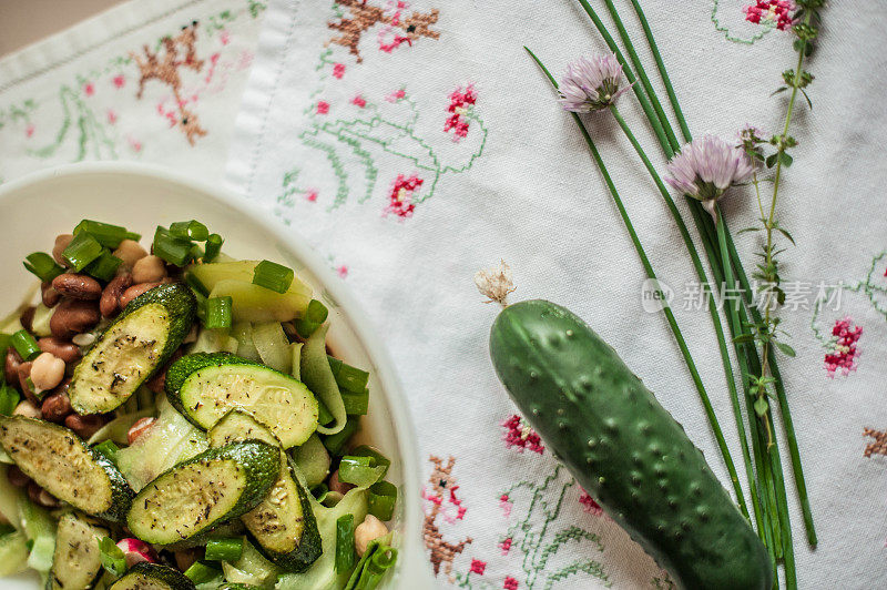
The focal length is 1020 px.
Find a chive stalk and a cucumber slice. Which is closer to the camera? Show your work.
Chive stalk: at (664, 309), depth ≈ 32.4 cm
Cucumber slice: at (279, 506), depth ≈ 28.8 cm
Depths: 28.8 < 32.4
Closer: cucumber slice
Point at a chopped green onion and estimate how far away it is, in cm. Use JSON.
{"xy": [105, 233], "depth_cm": 31.0}
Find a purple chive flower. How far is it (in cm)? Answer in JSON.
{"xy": [707, 170], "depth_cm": 30.9}
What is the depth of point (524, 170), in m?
0.332
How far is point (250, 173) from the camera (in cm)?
34.2
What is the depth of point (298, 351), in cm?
29.9
